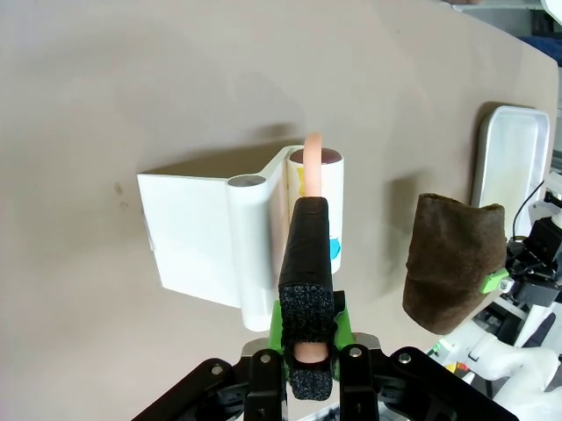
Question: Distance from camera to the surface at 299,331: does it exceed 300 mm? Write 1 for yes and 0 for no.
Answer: 0

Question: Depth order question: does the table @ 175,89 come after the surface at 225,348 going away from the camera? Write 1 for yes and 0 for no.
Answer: 0

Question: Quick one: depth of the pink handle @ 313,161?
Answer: 19.9 cm

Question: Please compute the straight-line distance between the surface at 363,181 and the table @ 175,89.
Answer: 20.5 cm

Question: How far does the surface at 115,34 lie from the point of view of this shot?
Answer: 18.0 cm

